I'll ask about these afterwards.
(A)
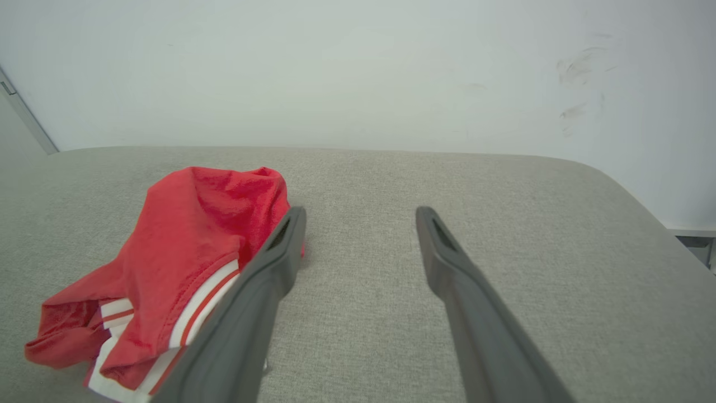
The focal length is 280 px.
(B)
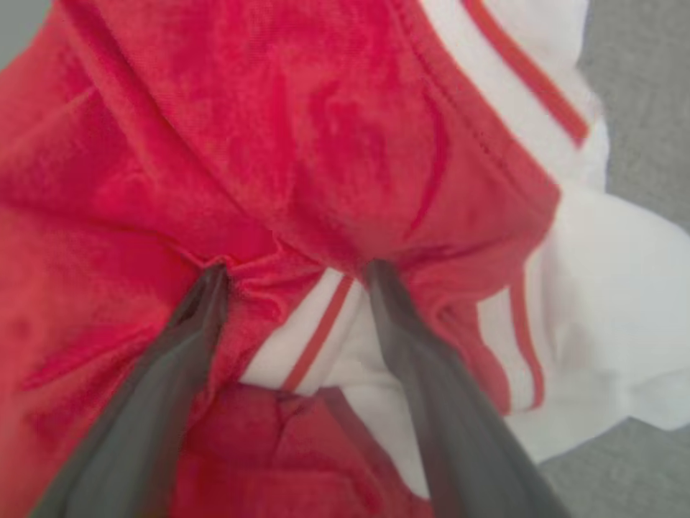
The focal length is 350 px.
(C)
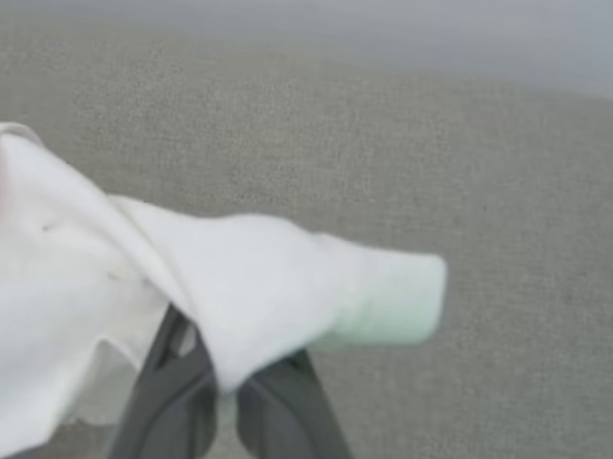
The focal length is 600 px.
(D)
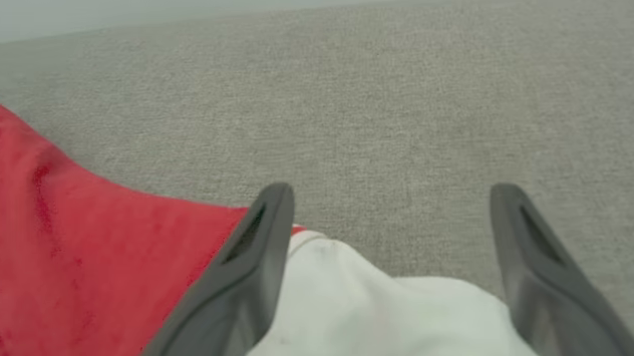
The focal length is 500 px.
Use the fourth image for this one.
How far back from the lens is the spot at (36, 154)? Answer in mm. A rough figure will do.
238 millimetres
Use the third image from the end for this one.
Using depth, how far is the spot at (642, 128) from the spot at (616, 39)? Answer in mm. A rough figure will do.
36 millimetres
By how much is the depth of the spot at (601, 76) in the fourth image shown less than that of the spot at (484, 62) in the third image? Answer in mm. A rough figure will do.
325 millimetres
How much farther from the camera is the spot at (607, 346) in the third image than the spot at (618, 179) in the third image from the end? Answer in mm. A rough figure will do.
190 millimetres
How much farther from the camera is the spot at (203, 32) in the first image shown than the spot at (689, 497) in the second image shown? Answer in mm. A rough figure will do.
439 millimetres
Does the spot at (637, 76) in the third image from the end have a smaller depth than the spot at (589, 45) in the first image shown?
Yes
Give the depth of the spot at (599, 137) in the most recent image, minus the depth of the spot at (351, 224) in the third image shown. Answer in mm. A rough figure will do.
-104 millimetres
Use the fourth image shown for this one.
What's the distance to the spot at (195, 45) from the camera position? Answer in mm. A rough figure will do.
364 millimetres
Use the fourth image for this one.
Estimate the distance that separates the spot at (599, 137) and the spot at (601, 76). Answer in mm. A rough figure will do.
54 millimetres
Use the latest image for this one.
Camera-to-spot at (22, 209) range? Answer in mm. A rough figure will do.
212 millimetres
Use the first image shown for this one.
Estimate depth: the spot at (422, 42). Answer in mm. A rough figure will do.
515 millimetres
